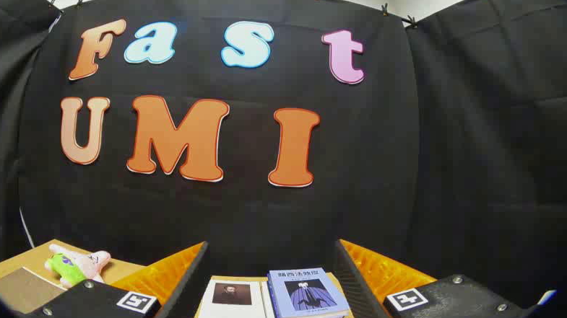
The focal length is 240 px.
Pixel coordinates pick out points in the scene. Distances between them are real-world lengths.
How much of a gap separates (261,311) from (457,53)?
1317 millimetres

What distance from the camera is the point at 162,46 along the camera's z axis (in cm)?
74.2

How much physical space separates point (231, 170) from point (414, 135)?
2.594 ft

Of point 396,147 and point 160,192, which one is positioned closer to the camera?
point 160,192

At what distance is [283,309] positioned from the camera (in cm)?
41.4

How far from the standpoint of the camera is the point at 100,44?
0.685 meters

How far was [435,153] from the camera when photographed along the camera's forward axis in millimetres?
887

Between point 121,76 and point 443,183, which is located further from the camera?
point 443,183

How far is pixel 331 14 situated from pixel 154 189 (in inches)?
44.33

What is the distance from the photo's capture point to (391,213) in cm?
90.8

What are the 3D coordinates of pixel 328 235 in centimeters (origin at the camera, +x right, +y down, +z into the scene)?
(17.4, 34.0, 86.2)

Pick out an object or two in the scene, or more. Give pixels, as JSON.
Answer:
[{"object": "brown flat board", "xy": [22, 288]}]

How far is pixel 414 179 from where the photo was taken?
0.935 metres

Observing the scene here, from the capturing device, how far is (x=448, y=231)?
0.770 meters

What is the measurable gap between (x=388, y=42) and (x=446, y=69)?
31.6 cm

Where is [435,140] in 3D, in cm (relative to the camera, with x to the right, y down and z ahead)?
(67.1, -8.1, 89.3)

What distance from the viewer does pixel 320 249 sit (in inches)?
33.75

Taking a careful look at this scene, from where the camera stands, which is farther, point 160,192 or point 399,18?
point 399,18
